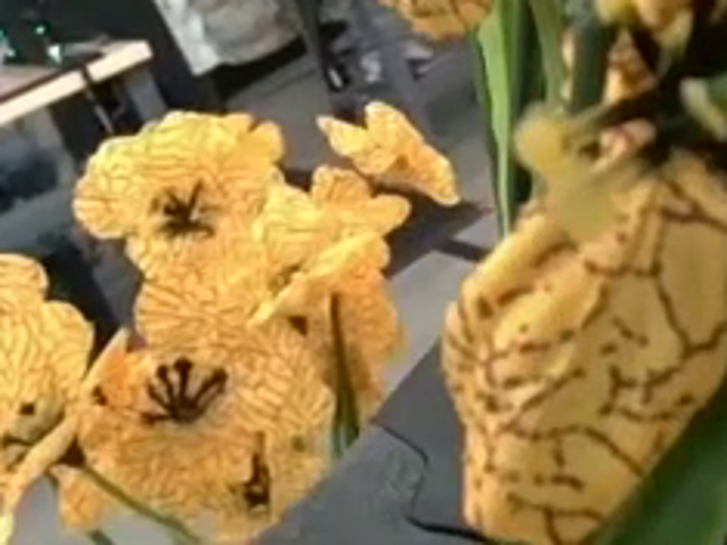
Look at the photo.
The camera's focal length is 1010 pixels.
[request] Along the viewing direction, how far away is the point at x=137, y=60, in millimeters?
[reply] Depth: 2885 mm.
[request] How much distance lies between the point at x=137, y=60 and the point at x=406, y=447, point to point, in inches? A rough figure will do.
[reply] I get 116 in.
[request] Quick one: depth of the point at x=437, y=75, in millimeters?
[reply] Roughly 3889 mm from the viewpoint.
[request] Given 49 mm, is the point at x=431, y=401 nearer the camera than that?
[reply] nope
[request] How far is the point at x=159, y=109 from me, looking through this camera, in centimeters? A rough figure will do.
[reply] Around 304 cm.
